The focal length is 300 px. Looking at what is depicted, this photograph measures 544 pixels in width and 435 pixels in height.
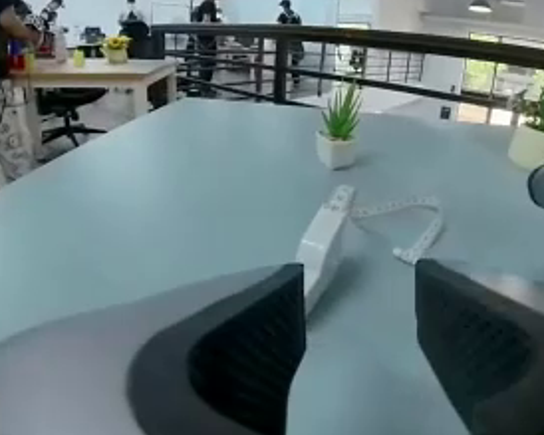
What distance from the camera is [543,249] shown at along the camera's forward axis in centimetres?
24.6

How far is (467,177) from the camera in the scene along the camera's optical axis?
1.309 feet

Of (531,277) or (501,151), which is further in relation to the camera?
(501,151)

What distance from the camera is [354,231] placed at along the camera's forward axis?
31.0 cm

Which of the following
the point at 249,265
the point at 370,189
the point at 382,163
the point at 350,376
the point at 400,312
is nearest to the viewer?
the point at 350,376

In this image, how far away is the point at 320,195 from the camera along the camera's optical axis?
0.38m

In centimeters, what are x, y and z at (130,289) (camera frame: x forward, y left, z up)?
(25.0, 11.2, -5.9)

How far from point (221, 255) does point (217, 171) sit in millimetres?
177

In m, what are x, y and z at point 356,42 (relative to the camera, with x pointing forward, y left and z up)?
(1.093, -0.336, 0.737)

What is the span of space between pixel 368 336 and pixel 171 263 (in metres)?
0.17

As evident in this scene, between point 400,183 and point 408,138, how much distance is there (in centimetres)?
22.9

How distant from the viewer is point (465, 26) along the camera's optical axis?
418.1cm

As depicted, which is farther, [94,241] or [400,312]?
[94,241]

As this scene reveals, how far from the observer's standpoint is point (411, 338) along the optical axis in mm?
199

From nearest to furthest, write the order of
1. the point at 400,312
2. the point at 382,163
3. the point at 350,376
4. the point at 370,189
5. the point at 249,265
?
the point at 350,376 → the point at 400,312 → the point at 249,265 → the point at 370,189 → the point at 382,163

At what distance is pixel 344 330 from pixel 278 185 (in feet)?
0.74

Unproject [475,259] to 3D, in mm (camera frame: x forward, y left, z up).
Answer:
(254, -189, -52)

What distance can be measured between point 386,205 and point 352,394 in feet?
0.74

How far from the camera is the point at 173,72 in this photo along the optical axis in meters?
1.91

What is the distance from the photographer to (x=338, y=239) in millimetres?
226

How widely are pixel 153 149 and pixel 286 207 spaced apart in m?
0.27

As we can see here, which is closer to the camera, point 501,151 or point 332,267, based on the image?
point 332,267

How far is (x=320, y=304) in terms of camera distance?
0.23 meters
